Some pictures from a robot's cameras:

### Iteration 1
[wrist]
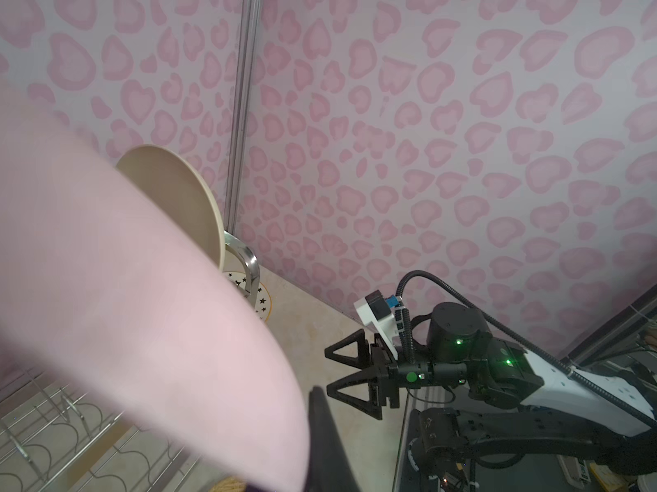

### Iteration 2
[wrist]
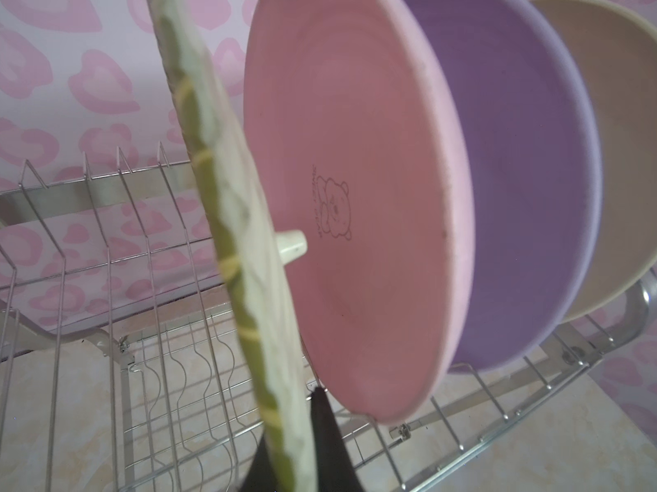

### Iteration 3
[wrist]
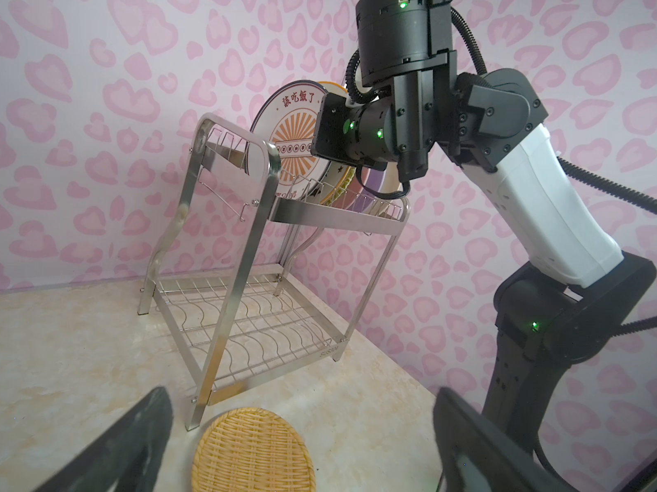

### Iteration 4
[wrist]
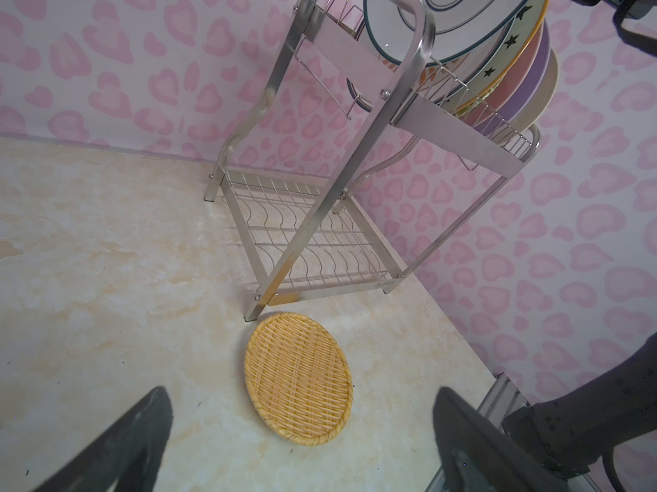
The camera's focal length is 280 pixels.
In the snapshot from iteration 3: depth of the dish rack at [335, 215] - 16.1 inches.
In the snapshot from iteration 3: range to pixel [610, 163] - 25.4 inches.
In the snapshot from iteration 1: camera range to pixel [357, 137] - 28.1 inches.
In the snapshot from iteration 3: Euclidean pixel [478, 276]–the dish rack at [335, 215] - 21.3 inches.
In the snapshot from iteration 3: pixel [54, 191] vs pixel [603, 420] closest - Pixel [54, 191].
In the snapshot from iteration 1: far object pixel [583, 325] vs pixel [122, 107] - Pixel [583, 325].
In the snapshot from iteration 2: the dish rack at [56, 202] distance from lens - 7.5 inches.
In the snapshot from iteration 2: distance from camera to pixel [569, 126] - 3.6 inches.
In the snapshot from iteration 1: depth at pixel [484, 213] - 27.1 inches.
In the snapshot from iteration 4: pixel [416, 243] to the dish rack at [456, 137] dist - 23.7 inches.
